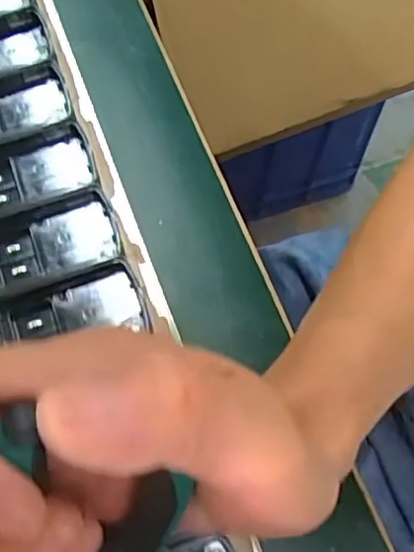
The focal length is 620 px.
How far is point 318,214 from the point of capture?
1236 mm

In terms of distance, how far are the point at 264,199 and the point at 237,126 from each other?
51.6 centimetres

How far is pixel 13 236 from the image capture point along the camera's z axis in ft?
1.014

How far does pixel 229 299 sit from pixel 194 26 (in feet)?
0.985

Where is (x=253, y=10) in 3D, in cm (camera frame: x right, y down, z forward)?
(3.8, -23.4, 55.7)

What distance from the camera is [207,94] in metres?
0.595

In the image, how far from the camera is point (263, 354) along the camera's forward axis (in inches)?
13.68

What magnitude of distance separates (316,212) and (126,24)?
0.839m

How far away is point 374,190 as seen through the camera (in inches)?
48.91

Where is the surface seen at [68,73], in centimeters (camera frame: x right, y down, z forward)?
(-8.0, -11.6, 35.1)

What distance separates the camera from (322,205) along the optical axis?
1.234 m

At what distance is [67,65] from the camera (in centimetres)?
35.2

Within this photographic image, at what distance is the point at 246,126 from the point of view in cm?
61.6

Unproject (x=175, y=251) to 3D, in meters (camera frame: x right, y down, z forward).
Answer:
(-0.021, -0.015, 0.374)

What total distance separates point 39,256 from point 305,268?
0.257m

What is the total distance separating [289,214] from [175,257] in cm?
87.8

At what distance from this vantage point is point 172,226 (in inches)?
14.95

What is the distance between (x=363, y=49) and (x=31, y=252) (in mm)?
429
